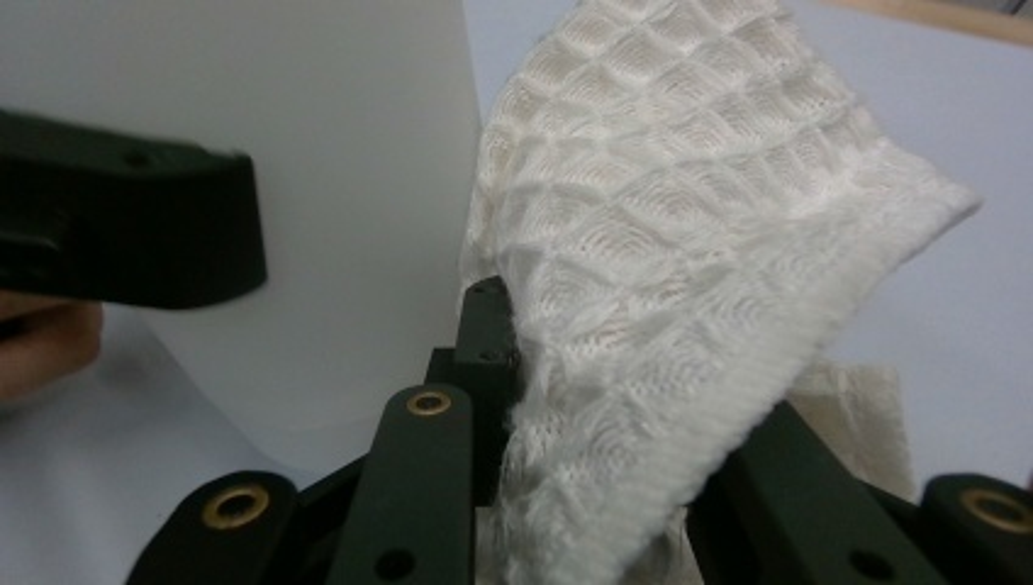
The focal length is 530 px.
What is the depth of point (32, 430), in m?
0.180
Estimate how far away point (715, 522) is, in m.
0.068
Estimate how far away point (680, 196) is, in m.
0.083
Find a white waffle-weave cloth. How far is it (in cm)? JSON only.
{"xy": [683, 244], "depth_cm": 8.0}
